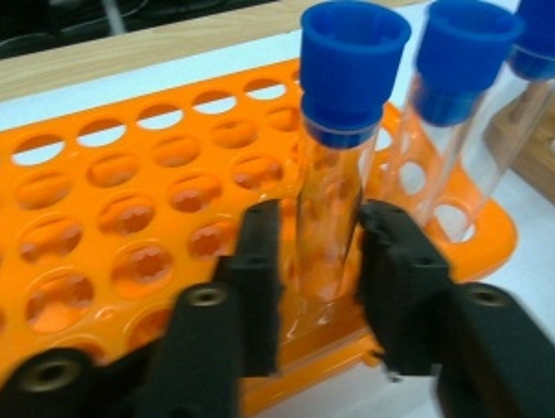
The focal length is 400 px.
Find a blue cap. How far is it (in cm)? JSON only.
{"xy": [357, 32], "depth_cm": 5.5}
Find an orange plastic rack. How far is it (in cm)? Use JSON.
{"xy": [68, 214], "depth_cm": 12.5}
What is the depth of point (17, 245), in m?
0.118
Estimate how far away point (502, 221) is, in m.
0.125
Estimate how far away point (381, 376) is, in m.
0.142
